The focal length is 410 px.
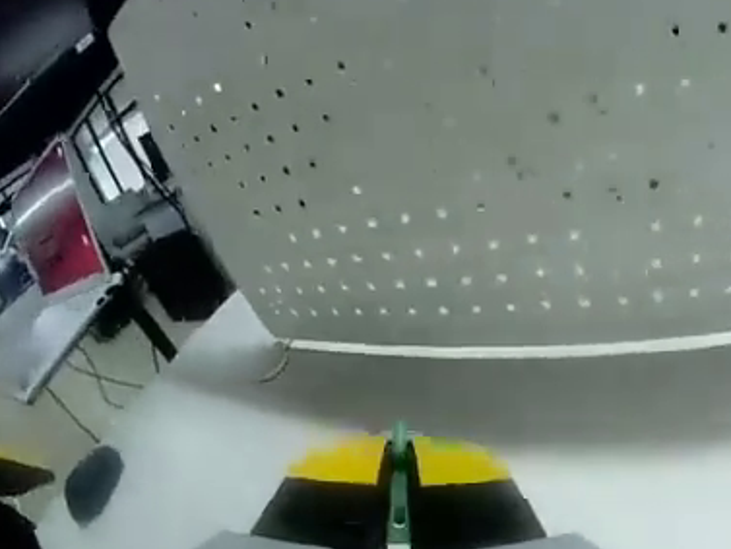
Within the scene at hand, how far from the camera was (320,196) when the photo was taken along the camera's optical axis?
0.280 metres

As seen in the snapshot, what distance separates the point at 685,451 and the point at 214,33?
39.5cm

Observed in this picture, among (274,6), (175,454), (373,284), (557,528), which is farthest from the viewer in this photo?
(175,454)

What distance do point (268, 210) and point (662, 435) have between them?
12.48 inches

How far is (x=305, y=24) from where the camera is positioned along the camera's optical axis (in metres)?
0.202

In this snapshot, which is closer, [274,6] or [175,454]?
[274,6]

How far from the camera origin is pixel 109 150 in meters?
4.809

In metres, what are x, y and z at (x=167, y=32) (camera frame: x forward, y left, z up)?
(0.245, 0.154, 0.179)

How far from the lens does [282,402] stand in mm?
362

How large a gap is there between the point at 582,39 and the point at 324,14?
0.137 m

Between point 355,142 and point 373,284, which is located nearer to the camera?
point 355,142

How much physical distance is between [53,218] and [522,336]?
0.725m

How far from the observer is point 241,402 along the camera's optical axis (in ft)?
1.258

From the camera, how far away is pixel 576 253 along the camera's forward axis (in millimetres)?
219

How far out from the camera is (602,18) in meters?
0.136

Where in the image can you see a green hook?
(398, 454)

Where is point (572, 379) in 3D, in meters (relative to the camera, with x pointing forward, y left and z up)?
(0.252, -0.141, -0.075)

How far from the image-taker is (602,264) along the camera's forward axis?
214 mm
